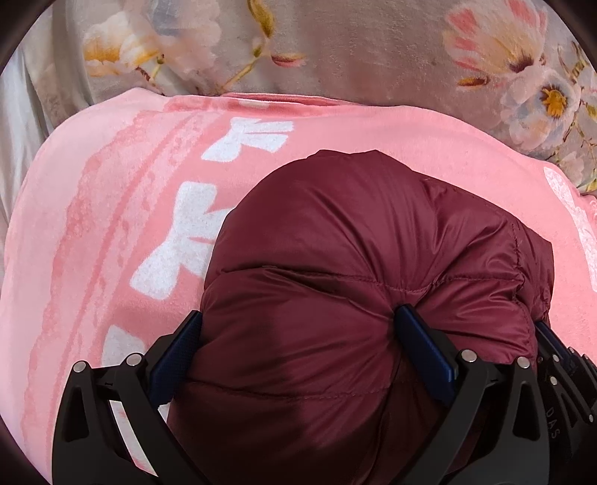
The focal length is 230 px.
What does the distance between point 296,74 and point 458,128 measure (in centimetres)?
24.1

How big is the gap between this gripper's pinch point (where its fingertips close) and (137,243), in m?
0.153

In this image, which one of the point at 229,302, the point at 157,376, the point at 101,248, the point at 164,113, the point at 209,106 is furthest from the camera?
the point at 209,106

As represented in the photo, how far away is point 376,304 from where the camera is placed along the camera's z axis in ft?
0.306

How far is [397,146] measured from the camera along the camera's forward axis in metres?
0.218

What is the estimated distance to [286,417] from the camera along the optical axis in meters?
0.068

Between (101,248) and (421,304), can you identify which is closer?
(421,304)

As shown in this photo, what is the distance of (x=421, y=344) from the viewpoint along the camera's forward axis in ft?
0.252

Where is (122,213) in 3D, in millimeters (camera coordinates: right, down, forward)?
(-172, -27, 175)

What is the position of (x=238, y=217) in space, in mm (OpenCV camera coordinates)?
(-30, -12, 112)

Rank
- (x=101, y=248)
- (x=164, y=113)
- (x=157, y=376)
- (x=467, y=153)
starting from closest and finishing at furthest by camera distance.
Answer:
(x=157, y=376) → (x=101, y=248) → (x=467, y=153) → (x=164, y=113)

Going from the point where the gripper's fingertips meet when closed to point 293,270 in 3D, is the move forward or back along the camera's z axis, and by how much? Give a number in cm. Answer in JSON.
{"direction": "back", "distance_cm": 3.8}

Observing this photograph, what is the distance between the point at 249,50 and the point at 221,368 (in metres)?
0.334

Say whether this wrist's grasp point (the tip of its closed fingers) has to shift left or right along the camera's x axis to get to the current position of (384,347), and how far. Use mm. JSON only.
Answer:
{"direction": "right", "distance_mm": 39}

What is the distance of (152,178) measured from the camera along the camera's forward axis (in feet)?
0.645

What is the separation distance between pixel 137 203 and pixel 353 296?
21.1 cm

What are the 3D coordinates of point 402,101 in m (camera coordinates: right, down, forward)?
(0.151, -0.203, 0.263)

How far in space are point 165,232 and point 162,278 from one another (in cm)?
4.4

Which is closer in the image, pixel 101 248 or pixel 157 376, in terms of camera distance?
pixel 157 376

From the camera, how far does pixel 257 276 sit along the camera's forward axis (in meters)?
0.092

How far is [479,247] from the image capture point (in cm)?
9.3

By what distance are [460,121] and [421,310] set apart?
332 millimetres

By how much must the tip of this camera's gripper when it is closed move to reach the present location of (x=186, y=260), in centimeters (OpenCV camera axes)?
(-8.7, -2.0, 3.4)

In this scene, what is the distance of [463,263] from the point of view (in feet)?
0.308

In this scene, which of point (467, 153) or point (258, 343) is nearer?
point (258, 343)

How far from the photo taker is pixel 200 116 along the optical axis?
0.849ft

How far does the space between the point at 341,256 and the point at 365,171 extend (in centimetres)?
4.3
